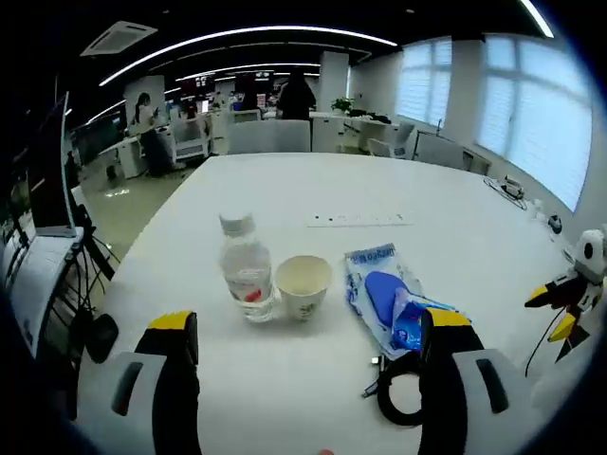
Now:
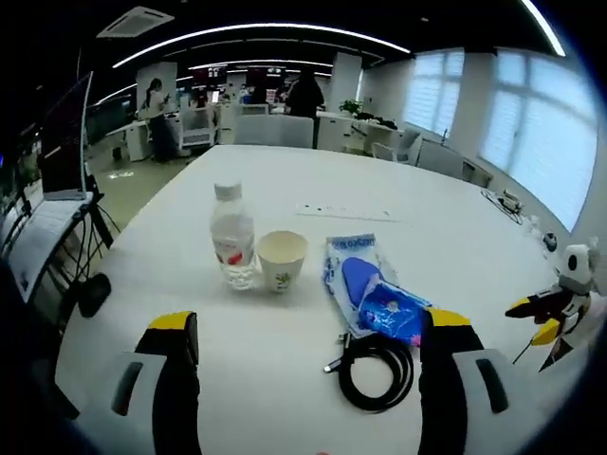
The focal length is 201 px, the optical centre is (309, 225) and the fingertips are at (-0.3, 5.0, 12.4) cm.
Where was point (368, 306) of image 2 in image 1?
[400, 325]
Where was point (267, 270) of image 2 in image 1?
[289, 300]
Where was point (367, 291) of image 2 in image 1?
[398, 310]
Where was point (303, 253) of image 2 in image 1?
[328, 281]
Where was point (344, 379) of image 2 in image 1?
[383, 401]
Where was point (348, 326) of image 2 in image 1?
[381, 348]
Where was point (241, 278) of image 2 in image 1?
[260, 311]
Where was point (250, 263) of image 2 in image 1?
[270, 295]
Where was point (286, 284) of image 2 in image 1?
[311, 312]
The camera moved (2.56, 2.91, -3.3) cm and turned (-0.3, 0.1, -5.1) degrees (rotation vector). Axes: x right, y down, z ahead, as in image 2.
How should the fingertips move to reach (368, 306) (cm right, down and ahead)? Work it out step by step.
Match in image 1: (400, 325)
Lens distortion: too large to triangulate
Estimated depth ≈ 26.2 cm
Right of the camera ≈ 8.4 cm
Down from the camera ≈ 11.6 cm
From the fingertips = (right, down, depth) − fingertips = (8.4, 11.6, 26.2) − (-0.3, 5.0, 12.4) = (8.7, 6.6, 13.8) cm
Would the fingertips close on that exact spot? no
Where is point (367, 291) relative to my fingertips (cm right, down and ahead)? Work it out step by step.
Match in image 1: (398, 310)
Lens distortion: too large to triangulate
Estimated depth ≈ 27.1 cm
Right of the camera ≈ 8.4 cm
Down from the camera ≈ 9.6 cm
From the fingertips = (right, down, depth) − fingertips = (8.4, 9.6, 27.1) − (-0.3, 5.0, 12.4) = (8.7, 4.6, 14.7) cm
Would the fingertips close on that exact spot? no
